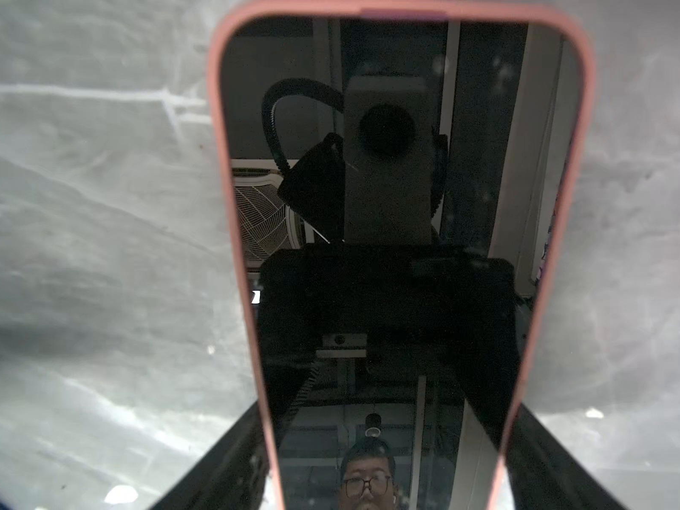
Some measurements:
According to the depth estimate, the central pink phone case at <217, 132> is seven centimetres from the camera.
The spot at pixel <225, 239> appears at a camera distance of eight centimetres.
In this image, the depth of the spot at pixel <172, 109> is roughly seven centimetres.
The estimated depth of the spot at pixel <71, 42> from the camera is seven centimetres.
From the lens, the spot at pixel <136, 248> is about eight centimetres away.
